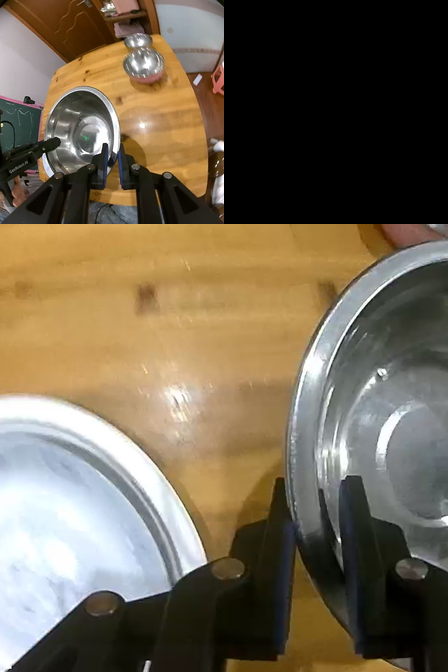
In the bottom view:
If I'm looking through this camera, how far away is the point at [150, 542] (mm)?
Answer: Approx. 215 millimetres
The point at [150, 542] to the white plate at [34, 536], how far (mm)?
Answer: Approx. 79 millimetres
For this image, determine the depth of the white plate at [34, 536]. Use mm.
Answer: Approx. 230 millimetres
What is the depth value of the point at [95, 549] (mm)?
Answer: Approx. 233 millimetres
